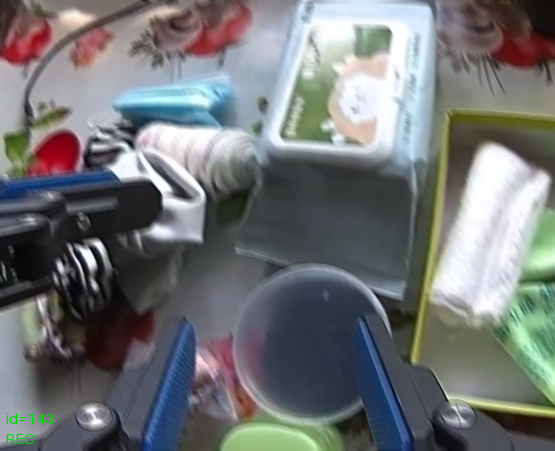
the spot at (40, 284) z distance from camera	9.6cm
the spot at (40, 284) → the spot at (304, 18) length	22.6cm
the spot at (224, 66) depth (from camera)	34.1cm
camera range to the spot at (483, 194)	21.8cm
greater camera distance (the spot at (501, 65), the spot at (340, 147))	the spot at (501, 65)
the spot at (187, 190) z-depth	23.9cm
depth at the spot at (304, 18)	25.8cm
